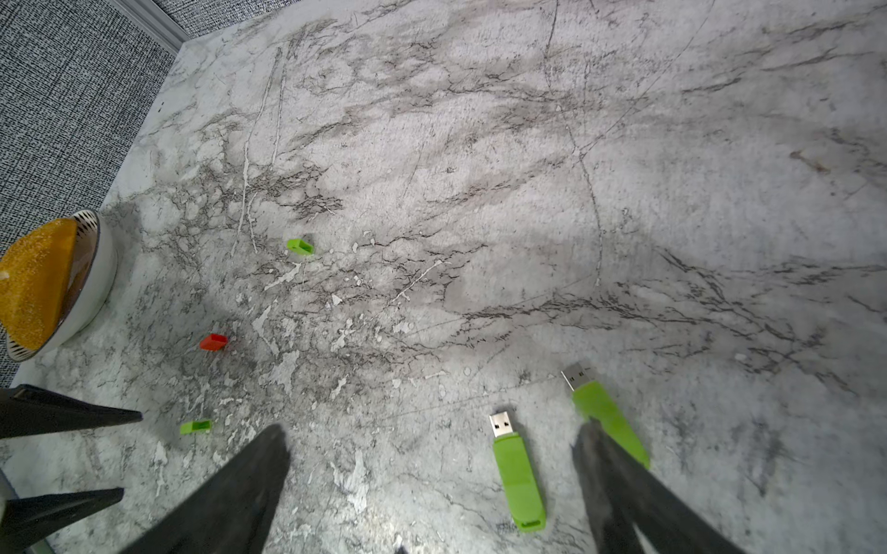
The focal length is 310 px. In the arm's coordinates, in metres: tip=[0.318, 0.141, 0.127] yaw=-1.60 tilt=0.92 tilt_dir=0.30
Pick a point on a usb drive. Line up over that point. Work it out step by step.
Usb drive: at (509, 451)
Going straight down, the gripper lands at: (504, 426)
Gap right in the picture ≈ 0.002 m
Gap up in the picture ≈ -0.012 m
Picture right, in the arm's axes = (cos(yaw), sin(yaw)) = (cos(-1.60), sin(-1.60)) = (-0.029, -1.000)
Picture up, in the arm's axes = (-sin(yaw), cos(yaw)) = (1.000, -0.029)
Move = gap right * picture right + gap up * picture up = 0.002 * (-0.029, -1.000) + (-0.012) * (1.000, -0.029) = (-0.012, -0.002) m
Goal = tip + move = (0.318, 0.141) + (-0.012, -0.002) = (0.306, 0.139) m
Length of the move = sqrt((-0.012)^2 + (-0.002)^2) = 0.012 m
Lined up before the move (within 0.02 m)? 0.012 < 0.02, so yes
